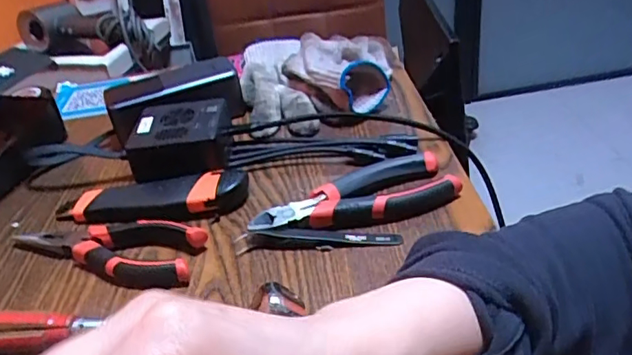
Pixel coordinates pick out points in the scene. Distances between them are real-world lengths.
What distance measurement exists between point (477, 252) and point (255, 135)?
0.302m

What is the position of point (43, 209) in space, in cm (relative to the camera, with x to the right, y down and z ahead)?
(-23.6, 2.8, 46.7)

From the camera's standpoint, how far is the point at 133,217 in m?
0.426

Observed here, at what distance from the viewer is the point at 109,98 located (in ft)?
1.772

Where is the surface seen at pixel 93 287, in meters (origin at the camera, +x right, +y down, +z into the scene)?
(-0.157, 0.078, 0.382)

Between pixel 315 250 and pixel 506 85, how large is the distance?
1390 mm

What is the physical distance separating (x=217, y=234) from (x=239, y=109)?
176 millimetres

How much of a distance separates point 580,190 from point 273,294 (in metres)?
1.393

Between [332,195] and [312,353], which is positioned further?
[332,195]

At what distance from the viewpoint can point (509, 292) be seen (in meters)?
0.222

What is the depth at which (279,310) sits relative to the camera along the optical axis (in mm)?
329

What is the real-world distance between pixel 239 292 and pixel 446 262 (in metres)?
0.173

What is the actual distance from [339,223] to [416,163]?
87mm

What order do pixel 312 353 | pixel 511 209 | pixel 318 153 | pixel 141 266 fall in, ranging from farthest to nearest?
1. pixel 511 209
2. pixel 318 153
3. pixel 141 266
4. pixel 312 353

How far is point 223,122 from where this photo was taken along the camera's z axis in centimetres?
48.6

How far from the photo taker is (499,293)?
22.1 centimetres

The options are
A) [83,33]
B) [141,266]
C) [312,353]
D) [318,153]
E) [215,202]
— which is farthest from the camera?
[83,33]

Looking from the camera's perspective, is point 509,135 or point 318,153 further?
point 509,135

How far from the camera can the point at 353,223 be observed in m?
0.395

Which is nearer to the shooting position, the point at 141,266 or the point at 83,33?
the point at 141,266

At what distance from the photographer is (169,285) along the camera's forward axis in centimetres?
37.4

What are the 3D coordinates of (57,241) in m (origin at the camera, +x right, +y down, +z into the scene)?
(-0.196, 0.048, 0.410)

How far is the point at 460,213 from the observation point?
39.8 centimetres
